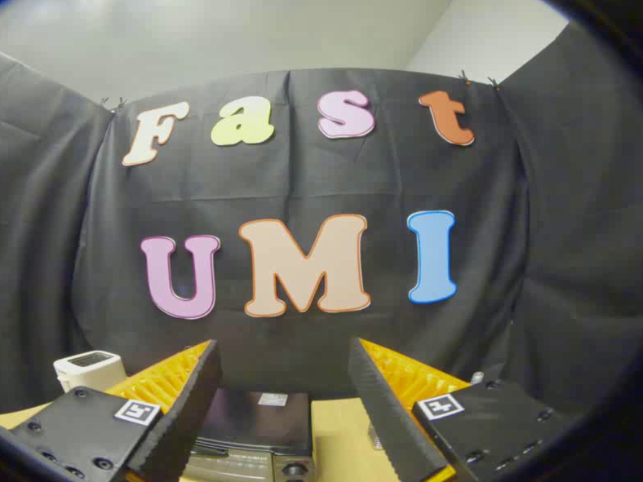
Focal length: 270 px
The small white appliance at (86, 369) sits 409 mm from the camera.
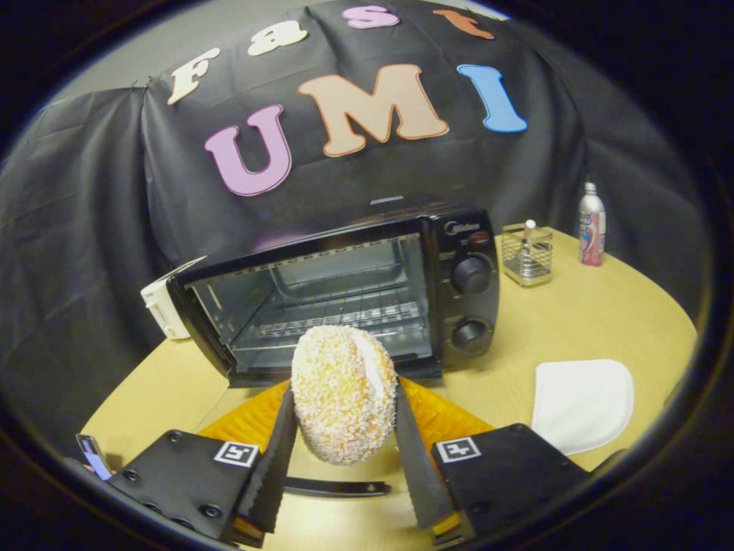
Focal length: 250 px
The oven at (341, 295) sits 441 mm from the camera.
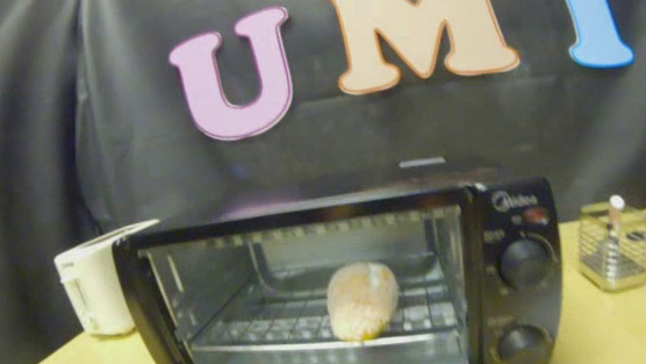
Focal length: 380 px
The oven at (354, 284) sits 282 mm from the camera.
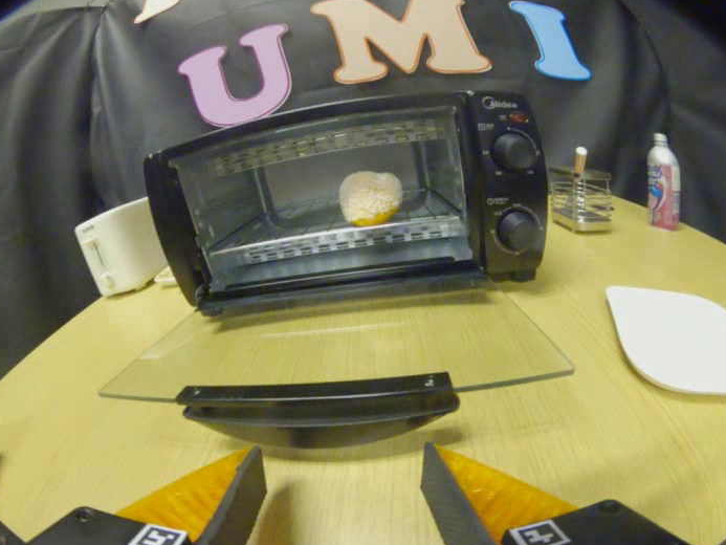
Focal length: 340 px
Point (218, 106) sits 684 mm from the camera.
